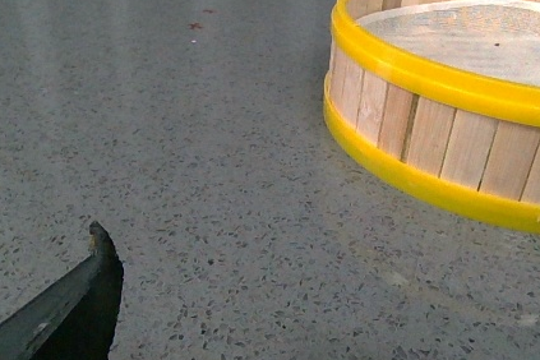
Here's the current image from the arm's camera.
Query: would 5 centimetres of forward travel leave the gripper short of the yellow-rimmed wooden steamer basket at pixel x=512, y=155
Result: Yes.
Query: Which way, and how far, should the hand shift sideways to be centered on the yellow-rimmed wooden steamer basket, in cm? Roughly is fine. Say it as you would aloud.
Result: Nine centimetres to the right.
